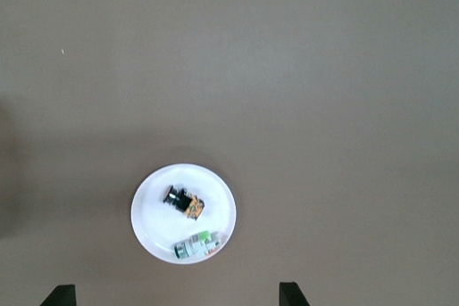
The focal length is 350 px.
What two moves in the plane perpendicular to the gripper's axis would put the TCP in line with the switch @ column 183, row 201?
0.5 inches left and 2.1 inches down
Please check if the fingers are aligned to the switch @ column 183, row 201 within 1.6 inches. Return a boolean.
false
